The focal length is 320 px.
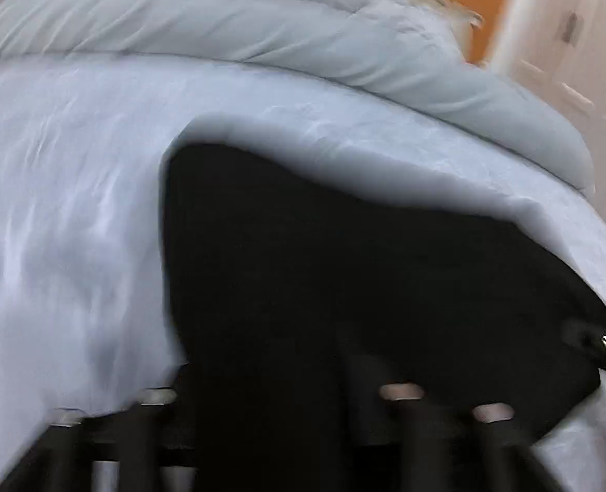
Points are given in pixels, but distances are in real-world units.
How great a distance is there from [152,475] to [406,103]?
0.633 metres

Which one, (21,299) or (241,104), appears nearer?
(21,299)

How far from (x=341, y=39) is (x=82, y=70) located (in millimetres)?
442

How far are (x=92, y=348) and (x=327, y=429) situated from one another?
0.104 m

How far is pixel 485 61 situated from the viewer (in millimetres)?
1612

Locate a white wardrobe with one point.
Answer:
(600,44)

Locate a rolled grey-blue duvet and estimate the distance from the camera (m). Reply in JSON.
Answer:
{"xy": [278, 34], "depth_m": 0.473}

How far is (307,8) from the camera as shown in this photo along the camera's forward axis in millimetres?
503

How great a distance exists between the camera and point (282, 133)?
0.304 metres

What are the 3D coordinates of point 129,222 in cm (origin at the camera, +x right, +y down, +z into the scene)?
(-10.2, -1.4, 16.8)

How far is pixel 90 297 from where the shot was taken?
0.127 metres

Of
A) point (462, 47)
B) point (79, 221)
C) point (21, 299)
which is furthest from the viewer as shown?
point (462, 47)

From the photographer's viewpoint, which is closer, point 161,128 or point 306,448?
point 306,448

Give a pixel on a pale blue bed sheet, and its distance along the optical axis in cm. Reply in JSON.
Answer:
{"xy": [17, 253], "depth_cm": 12.6}

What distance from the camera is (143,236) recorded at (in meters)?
0.163

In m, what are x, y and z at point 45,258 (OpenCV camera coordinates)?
(-0.138, 0.006, 0.132)

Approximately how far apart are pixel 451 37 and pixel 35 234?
1.483 metres

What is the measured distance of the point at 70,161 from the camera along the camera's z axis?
0.193 metres

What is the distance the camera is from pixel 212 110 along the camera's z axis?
0.307m

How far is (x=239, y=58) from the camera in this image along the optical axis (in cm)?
48.3
